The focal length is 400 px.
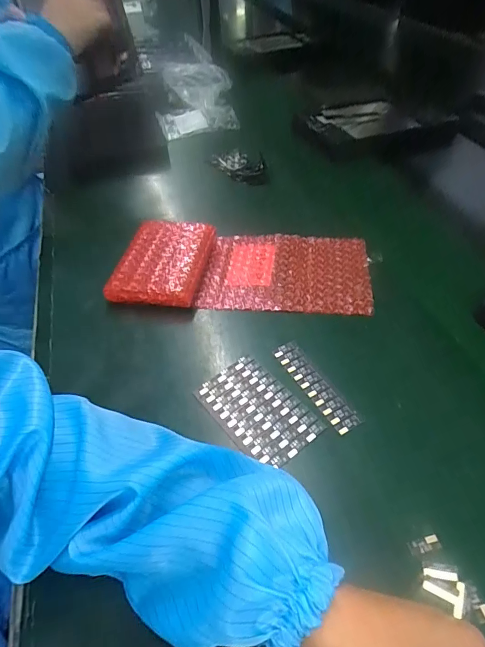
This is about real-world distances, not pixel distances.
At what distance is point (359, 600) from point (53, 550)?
0.162m

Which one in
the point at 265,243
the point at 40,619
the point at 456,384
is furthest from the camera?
the point at 265,243

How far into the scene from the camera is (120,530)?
213 millimetres

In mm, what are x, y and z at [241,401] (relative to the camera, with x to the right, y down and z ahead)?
(-1, 67, 345)

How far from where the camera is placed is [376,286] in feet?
1.387

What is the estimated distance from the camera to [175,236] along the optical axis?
468 mm

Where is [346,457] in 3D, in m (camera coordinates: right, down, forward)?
(0.079, 0.102, 0.306)

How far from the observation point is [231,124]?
2.441 feet

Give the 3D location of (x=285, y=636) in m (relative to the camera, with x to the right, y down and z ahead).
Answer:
(0.019, 0.140, 0.179)

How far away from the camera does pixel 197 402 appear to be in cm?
34.7

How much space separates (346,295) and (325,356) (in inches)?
3.29

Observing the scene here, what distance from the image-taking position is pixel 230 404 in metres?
0.343

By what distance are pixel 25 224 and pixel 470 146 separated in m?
0.786

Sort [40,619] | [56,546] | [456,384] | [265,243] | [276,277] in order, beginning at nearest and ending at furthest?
[56,546] → [40,619] → [456,384] → [276,277] → [265,243]

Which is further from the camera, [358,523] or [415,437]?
[415,437]

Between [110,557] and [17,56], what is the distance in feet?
1.739

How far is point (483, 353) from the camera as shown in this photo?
36.2 centimetres

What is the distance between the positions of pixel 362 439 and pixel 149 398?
18.1 cm

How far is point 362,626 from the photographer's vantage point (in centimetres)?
17.9

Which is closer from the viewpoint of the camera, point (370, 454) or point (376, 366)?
point (370, 454)

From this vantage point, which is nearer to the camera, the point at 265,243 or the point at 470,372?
the point at 470,372

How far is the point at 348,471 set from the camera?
0.975 ft

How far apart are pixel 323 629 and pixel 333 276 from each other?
32.8 centimetres
